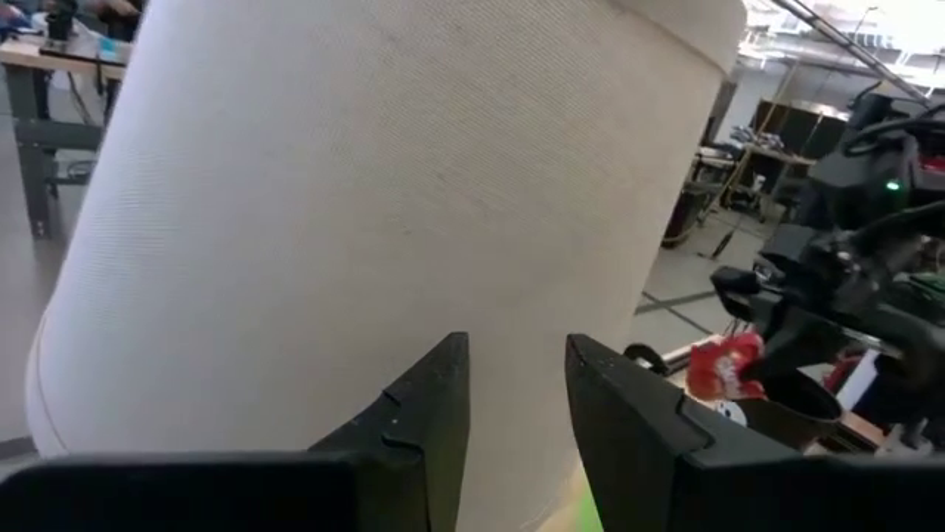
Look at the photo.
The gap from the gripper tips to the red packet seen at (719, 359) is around 15 in.
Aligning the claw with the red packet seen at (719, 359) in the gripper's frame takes 8 in right and 6 in down.
